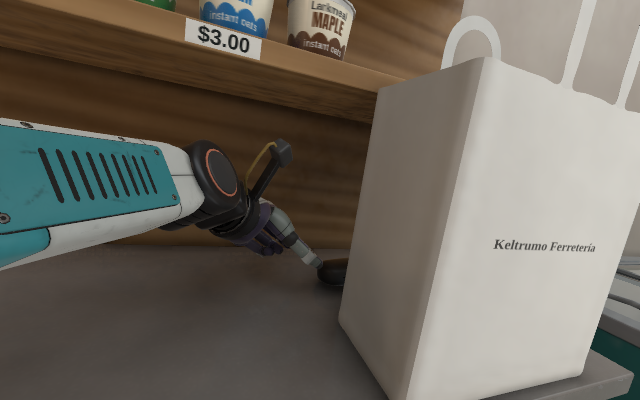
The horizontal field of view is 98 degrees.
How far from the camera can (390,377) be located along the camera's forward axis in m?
0.257

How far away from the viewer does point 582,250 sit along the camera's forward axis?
0.917 ft

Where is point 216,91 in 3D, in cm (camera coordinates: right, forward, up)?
(-18.6, 49.9, 19.5)

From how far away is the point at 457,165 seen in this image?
20.6 centimetres

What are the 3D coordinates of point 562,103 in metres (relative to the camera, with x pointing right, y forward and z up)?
(0.198, 0.227, 0.079)

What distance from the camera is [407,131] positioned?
0.865 feet

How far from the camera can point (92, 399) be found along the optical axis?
0.215 meters

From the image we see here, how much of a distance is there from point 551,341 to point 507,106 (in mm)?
259

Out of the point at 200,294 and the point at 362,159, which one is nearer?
the point at 200,294

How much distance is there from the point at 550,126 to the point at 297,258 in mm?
445

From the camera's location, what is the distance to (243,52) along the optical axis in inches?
11.00

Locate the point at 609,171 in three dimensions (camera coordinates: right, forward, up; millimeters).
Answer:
(280, 268, 28)

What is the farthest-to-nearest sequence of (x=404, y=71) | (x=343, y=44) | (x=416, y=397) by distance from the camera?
(x=404, y=71) > (x=343, y=44) > (x=416, y=397)

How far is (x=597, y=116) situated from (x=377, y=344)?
29.1 cm

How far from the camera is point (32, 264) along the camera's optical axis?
1.283 ft

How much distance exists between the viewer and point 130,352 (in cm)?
26.5

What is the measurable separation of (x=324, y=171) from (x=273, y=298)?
0.980ft

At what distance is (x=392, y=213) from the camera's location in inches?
10.83

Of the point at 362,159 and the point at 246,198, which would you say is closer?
the point at 246,198

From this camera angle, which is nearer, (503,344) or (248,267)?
(503,344)

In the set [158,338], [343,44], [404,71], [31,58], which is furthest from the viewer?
[404,71]

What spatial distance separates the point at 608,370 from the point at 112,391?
21.65 inches

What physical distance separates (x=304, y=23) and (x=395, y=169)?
208 mm
